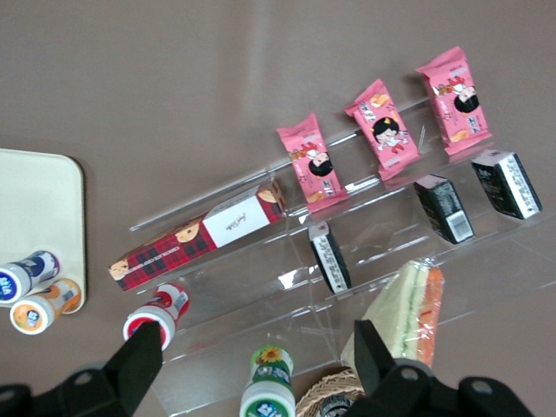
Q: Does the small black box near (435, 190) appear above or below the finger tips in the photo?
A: above
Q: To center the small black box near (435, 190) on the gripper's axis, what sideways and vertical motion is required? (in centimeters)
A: right 17.5 centimeters, up 4.6 centimeters
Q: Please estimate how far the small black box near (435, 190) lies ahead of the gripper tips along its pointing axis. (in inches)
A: 8.4 inches
